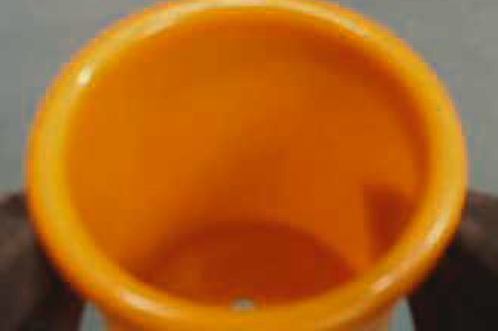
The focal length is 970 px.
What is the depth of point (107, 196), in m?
0.146
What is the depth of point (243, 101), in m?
0.152
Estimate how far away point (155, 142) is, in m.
0.152
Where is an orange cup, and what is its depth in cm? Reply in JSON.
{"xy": [246, 156], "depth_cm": 15.8}
